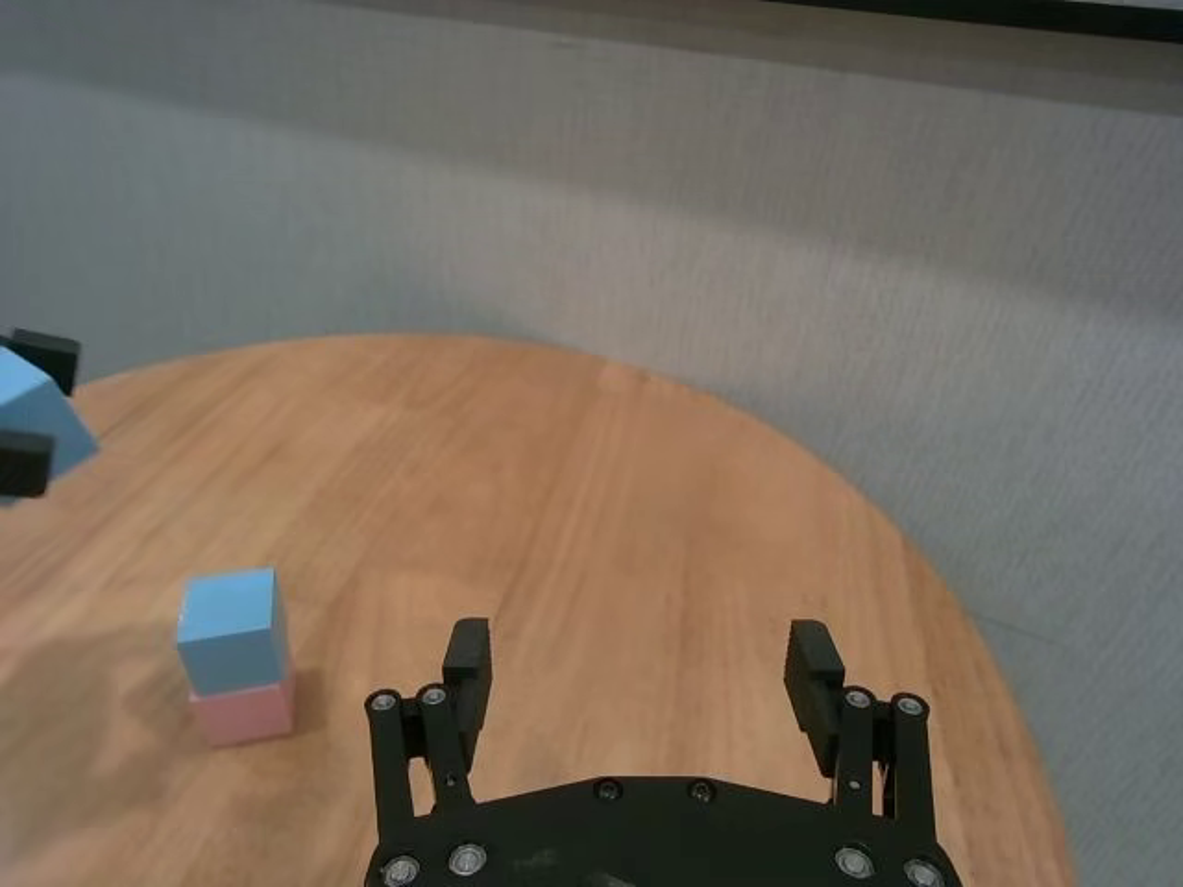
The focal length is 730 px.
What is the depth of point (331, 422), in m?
0.458
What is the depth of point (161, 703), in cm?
29.0
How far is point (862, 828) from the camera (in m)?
0.101
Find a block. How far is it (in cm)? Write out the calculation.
Location: (231, 627)
Opposite edges: (222, 576), (240, 689)
Span in the image = sqrt((240 - 222)^2 + (689 - 576)^2) = 114 px
Physical span: about 4.1 cm
Depth = focal length * physical span / span in the image = 730 * 4.1 / 114 = 26.3 cm
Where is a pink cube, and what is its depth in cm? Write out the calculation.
Location: (261, 712)
Opposite edges: (199, 721), (293, 704)
Span in the image = sqrt((293 - 199)^2 + (721 - 704)^2) = 96 px
Physical span: about 3.3 cm
Depth = focal length * physical span / span in the image = 730 * 3.3 / 96 = 25.1 cm
